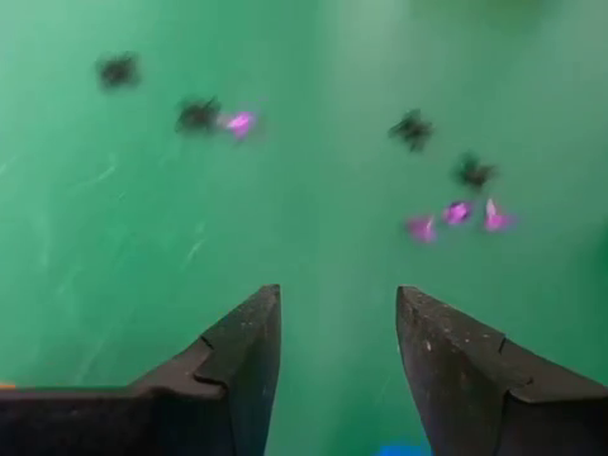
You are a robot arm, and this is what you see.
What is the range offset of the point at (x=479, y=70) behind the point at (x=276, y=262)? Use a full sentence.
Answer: The distance from the camera to the point at (x=479, y=70) exceeds that to the point at (x=276, y=262) by 63 millimetres.
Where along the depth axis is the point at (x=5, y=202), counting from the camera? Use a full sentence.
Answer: The estimated depth of the point at (x=5, y=202) from the camera is 257 millimetres.
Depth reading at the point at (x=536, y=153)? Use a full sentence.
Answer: The distance from the camera to the point at (x=536, y=153) is 309 millimetres.
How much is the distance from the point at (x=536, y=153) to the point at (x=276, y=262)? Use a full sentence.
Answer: The distance separating the point at (x=536, y=153) and the point at (x=276, y=262) is roughly 213 millimetres.
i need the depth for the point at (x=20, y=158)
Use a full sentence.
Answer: From where the picture was taken, the point at (x=20, y=158) is about 266 millimetres away.
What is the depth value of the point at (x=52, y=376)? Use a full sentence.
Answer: The z-distance from the camera to the point at (x=52, y=376) is 230 millimetres.
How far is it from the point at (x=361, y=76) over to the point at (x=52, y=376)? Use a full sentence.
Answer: As the crow flies, the point at (x=361, y=76) to the point at (x=52, y=376) is 286 millimetres.
